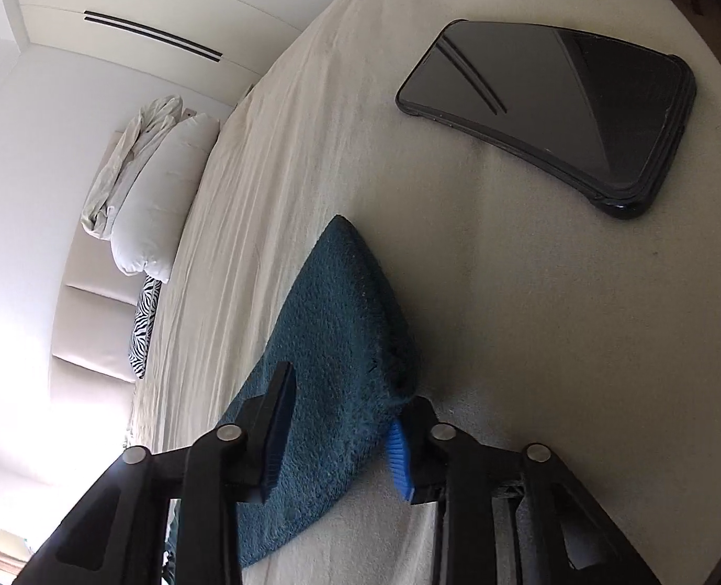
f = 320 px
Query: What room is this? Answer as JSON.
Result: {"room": "bedroom"}
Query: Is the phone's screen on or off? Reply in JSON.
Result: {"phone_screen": "off"}
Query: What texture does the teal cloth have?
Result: Soft and fuzzy
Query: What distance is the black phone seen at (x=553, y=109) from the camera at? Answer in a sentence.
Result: The black phone seen at (x=553, y=109) is at a depth of 9.3 centimeters.
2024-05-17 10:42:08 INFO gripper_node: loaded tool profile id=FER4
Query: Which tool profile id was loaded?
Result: The loaded tool profile id was FER4.
